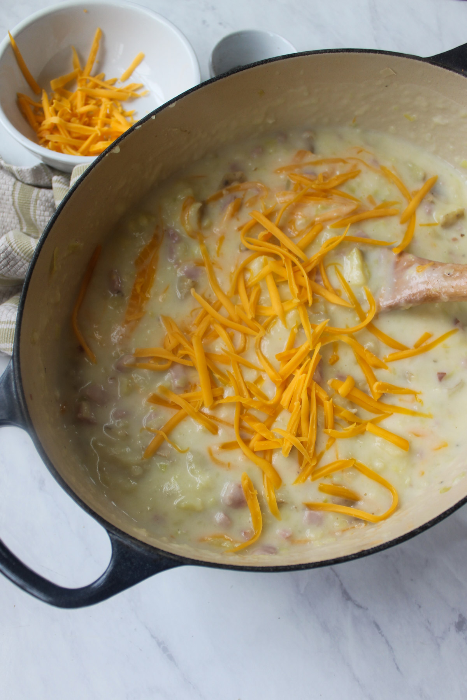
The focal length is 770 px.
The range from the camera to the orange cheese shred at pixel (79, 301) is 43.6 cm.
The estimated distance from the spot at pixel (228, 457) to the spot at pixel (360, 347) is 9.5 cm.
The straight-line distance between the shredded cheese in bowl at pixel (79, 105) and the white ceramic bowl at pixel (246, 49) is 11.3 cm.
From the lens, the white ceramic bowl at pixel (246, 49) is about 49.4 cm away.
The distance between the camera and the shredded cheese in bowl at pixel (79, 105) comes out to 47.2 cm.
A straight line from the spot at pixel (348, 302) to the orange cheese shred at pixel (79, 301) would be 15.1 cm long.
